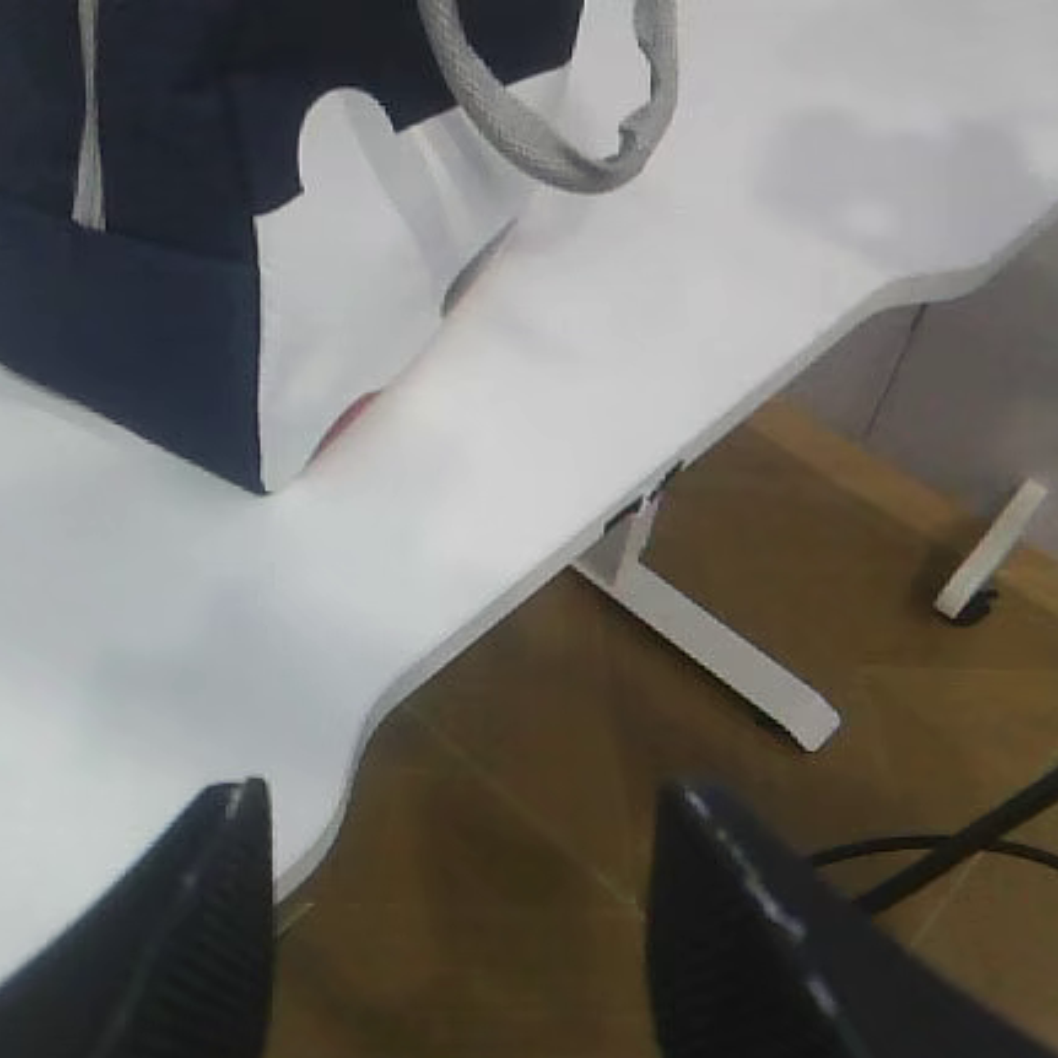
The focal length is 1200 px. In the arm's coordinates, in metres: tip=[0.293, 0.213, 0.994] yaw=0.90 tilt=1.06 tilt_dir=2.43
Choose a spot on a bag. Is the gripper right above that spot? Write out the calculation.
Bag: pixel (182, 222)
Going straight down, the gripper lands: below the image
Gap right in the image ≈ -0.075 m
Gap up in the image ≈ 0.258 m
Image right, in the arm's axes = (cos(yaw), sin(yaw)) = (cos(0.90), sin(0.90)) = (0.622, 0.783)
Image up, in the arm's axes = (-sin(yaw), cos(yaw)) = (-0.783, 0.622)
Move = gap right * image right + gap up * image up = -0.075 * (0.622, 0.783) + 0.258 * (-0.783, 0.622) = (-0.249, 0.102) m
Goal = tip + move = (0.293, 0.213) + (-0.249, 0.102) = (0.044, 0.315) m
Distance to move = sqrt((-0.249)^2 + 0.102^2) = 0.269 m
Lined up (within 0.02 m)? 0.269 >= 0.02, so no
